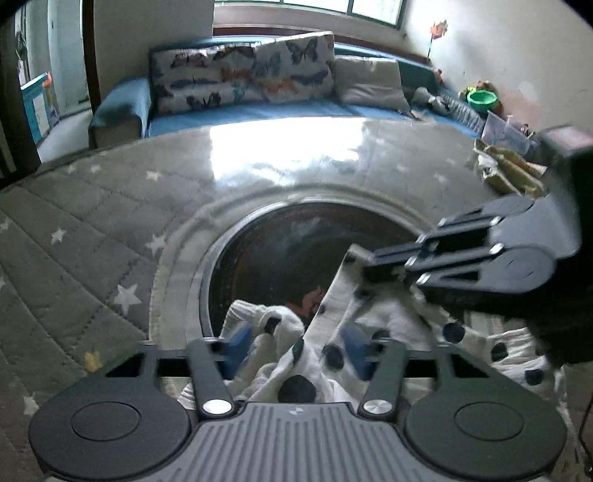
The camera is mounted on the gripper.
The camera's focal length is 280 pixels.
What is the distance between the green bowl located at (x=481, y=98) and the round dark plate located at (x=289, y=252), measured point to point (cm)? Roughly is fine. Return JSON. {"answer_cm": 229}
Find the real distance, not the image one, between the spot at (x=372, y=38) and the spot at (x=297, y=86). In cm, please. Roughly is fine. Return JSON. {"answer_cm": 148}
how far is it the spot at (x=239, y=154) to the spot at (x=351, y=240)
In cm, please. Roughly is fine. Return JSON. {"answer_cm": 20}
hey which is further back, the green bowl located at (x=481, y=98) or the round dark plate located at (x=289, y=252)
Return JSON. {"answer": "green bowl"}
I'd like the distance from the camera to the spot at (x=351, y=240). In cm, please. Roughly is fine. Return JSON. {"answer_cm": 27}
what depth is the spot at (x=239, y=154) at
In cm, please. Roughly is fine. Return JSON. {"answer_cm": 35}
